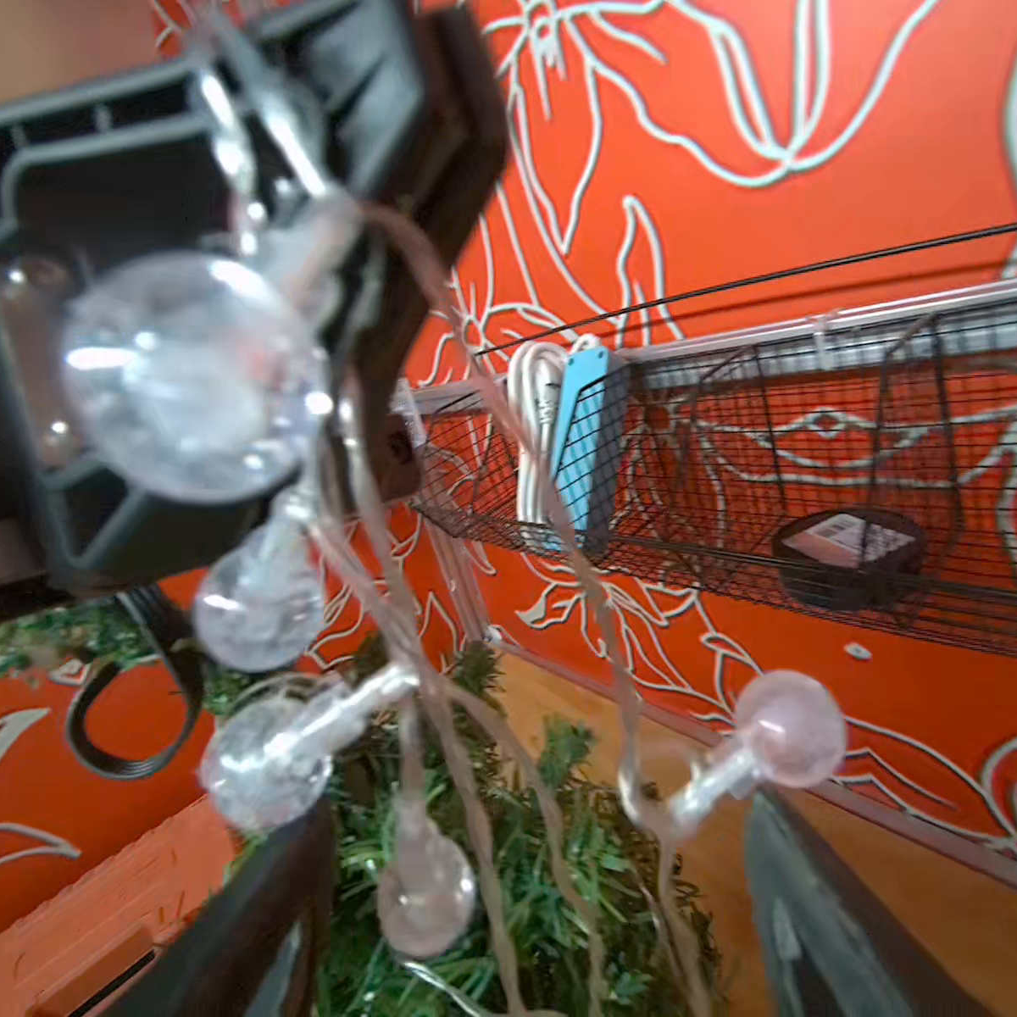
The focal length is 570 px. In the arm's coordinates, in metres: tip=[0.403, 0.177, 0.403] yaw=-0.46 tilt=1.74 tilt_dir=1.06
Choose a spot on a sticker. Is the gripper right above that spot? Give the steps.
Sticker: pixel (829, 541)
Spot straight below the gripper: (547, 820)
Offset right in the picture ≈ 0.155 m
Offset up in the picture ≈ 0.251 m
Picture right, in the arm's axes = (cos(yaw), sin(yaw)) = (cos(-0.46), sin(-0.46)) = (0.896, -0.444)
Picture up, in the arm's axes = (-sin(yaw), cos(yaw)) = (0.444, 0.896)
Move = offset right × picture right + offset up × picture up = 0.155 × (0.896, -0.444) + 0.251 × (0.444, 0.896) = (0.250, 0.156) m
Goal = tip + move = (0.403, 0.177) + (0.250, 0.156) = (0.653, 0.333) m
Distance to move = √(0.250² + 0.156²) = 0.295 m
Lined up (within 0.02 m)? 0.295 ≥ 0.02, so no
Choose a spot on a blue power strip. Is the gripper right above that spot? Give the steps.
Blue power strip: pixel (586, 453)
Spot straight below the gripper: (547, 820)
Offset right in the picture ≈ 0.025 m
Offset up in the picture ≈ 0.372 m
Picture right, in the arm's axes = (cos(yaw), sin(yaw)) = (cos(-0.46), sin(-0.46)) = (0.896, -0.444)
Picture up, in the arm's axes = (-sin(yaw), cos(yaw)) = (0.444, 0.896)
Move = offset right × picture right + offset up × picture up = 0.025 × (0.896, -0.444) + 0.372 × (0.444, 0.896) = (0.188, 0.322) m
Goal = tip + move = (0.403, 0.177) + (0.188, 0.322) = (0.591, 0.499) m
Distance to move = √(0.188² + 0.322²) = 0.373 m
Lined up (within 0.02 m)? 0.373 ≥ 0.02, so no
